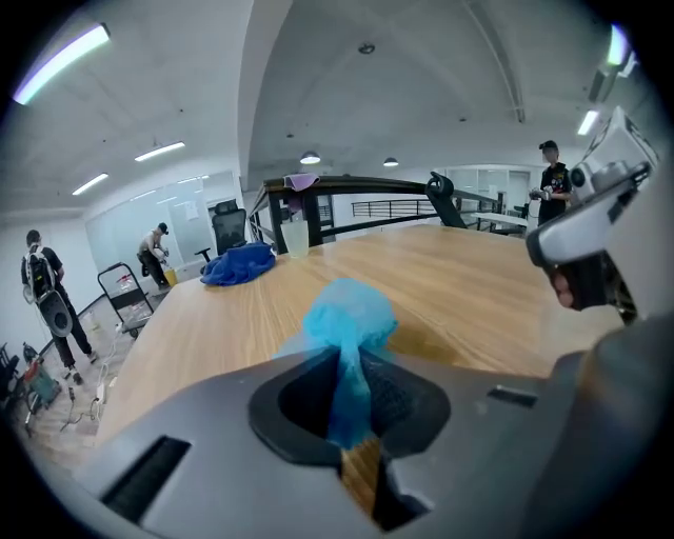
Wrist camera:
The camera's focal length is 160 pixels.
<question>Find the pale cup. Give the pixel, then the depth in cm.</question>
<answer>(295, 237), 42.6 cm</answer>
